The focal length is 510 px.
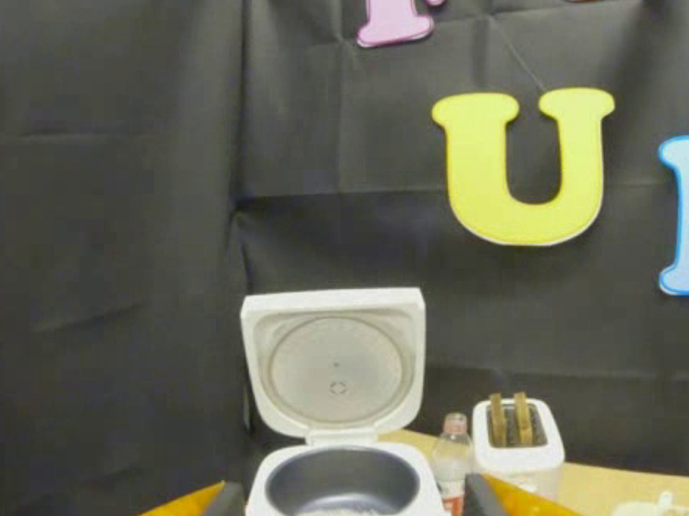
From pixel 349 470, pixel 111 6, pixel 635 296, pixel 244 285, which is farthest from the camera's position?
pixel 244 285

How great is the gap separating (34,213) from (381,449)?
801 mm

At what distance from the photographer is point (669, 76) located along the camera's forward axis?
71.4 cm

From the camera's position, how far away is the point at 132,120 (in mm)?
1007

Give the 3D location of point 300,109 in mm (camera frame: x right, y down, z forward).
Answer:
(-110, -423, 1193)

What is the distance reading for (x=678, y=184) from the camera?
739mm

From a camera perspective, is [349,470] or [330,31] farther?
[330,31]

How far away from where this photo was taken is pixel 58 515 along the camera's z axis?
80.8 centimetres

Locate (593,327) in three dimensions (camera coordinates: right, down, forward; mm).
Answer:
(481, 152, 867)

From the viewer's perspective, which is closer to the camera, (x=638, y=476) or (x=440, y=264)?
(x=638, y=476)

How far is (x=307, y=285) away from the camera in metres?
1.22

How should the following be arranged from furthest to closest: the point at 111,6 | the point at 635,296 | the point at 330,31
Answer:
1. the point at 330,31
2. the point at 111,6
3. the point at 635,296

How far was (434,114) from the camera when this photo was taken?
98.9cm

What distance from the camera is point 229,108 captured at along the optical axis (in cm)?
123.9

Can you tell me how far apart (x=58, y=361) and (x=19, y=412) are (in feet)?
0.49

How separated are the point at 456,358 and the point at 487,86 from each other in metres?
0.66

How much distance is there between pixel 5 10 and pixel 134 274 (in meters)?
0.72

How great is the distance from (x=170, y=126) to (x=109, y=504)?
1.02 m

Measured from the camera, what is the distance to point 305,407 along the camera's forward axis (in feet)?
2.46

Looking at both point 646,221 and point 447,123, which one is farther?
point 447,123

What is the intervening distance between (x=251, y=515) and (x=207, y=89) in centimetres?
109.7

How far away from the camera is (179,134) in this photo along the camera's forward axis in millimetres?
1120

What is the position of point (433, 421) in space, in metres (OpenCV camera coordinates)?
(0.204, 0.431, 1.078)
